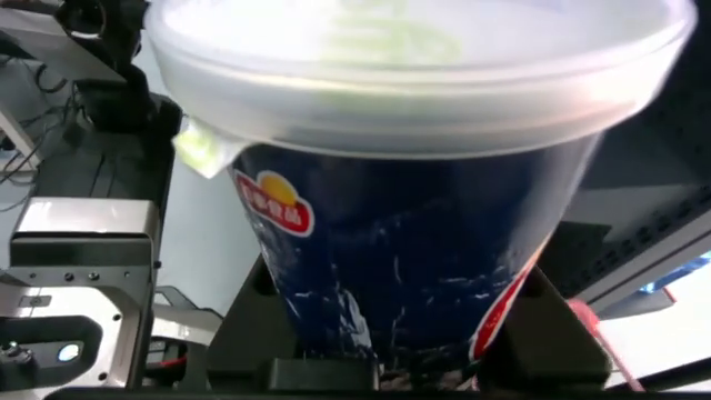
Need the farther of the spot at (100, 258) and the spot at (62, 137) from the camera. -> the spot at (62, 137)
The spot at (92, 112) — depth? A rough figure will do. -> 18 in
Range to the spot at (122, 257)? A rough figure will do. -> 16 in
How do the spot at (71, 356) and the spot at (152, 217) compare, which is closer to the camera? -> the spot at (71, 356)
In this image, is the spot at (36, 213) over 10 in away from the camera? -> yep
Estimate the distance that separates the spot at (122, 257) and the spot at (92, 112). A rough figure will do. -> 8 in
